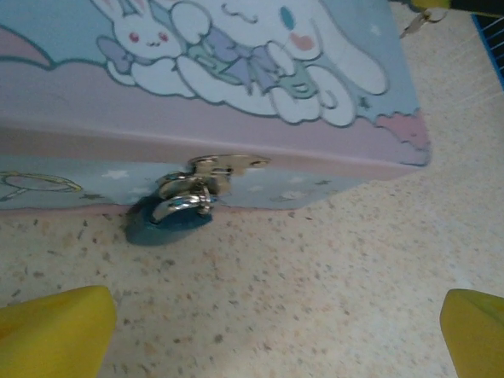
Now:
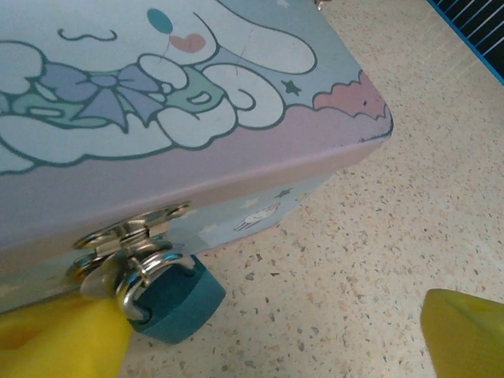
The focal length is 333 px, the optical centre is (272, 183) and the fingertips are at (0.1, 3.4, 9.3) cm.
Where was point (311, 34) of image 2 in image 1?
[390, 65]
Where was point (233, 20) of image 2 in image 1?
[336, 35]
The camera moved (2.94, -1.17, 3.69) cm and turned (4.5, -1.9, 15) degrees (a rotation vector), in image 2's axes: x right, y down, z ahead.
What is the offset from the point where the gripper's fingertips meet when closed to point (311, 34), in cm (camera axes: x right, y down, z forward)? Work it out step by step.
Same point in image 1: (390, 65)
Lens distortion: small
Without the rotation = (390, 65) rotated by (-4.5, 1.9, -15) degrees = (368, 65)
Shift in x = 368 - 311 = 57 px
Pixels from centre = 368 - 272 = 96 px
Depth = (focal length · move right - pixels from centre · move ahead) / shift = (333 · 2.94 - 96 · 3.69) / 57 = (979.02 - 354.24) / 57 = 624.78 / 57 = 11.0 cm
Right of the camera = (x - centre x) · depth / focal length = (311 - 272) · 11.0 / 333 = 1.3 cm
Down from the camera = (y - centre y) · depth / focal length = (34 - 183) · 11.0 / 333 = -4.9 cm
Offset = (right, down, depth) - fingertips = (1.3, -4.9, 11.0) - (0.1, 3.4, 9.3) = (1.2, -8.3, 1.7) cm
Between the fingers? no
